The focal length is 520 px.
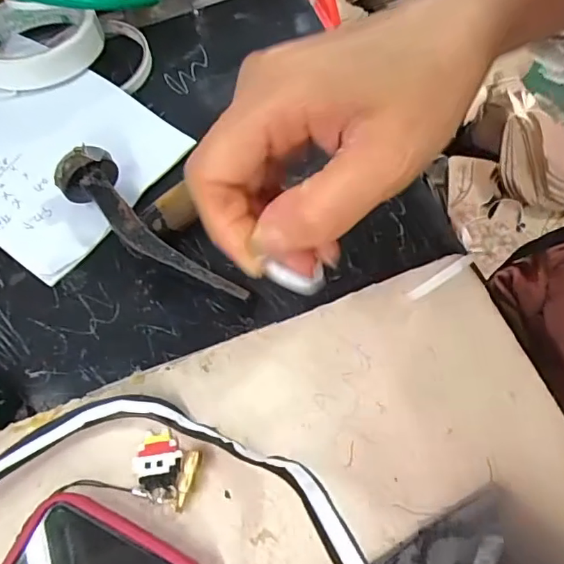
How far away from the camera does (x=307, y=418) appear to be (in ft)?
0.774

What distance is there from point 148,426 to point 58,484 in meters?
0.045

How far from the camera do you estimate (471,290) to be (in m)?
0.254

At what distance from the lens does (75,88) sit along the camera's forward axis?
35.0 cm

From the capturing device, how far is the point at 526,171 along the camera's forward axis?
3.298ft

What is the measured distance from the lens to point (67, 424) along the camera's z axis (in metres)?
0.228

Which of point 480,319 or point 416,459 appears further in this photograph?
point 480,319

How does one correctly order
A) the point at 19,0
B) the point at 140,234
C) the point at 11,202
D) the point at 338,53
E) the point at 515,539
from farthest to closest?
1. the point at 19,0
2. the point at 11,202
3. the point at 140,234
4. the point at 515,539
5. the point at 338,53

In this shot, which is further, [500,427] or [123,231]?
[123,231]

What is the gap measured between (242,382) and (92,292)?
11.5 cm

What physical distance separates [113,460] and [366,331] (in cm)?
13.0

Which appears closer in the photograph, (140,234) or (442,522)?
(442,522)

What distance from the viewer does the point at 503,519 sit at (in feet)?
0.689

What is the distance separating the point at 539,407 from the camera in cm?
23.2

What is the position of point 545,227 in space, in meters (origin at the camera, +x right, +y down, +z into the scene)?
(0.513, -0.107, 1.032)

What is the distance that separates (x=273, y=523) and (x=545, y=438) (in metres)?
0.120

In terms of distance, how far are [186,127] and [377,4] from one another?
4.328ft

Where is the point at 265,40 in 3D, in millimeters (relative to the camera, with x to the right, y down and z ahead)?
(-12, -177, 382)

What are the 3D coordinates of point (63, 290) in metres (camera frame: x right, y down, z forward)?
(-0.127, 0.005, 0.302)

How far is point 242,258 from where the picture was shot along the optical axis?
18.4 centimetres

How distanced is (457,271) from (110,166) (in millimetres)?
208

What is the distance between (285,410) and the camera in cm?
23.8

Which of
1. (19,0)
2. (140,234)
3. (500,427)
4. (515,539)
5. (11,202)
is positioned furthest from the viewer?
(19,0)
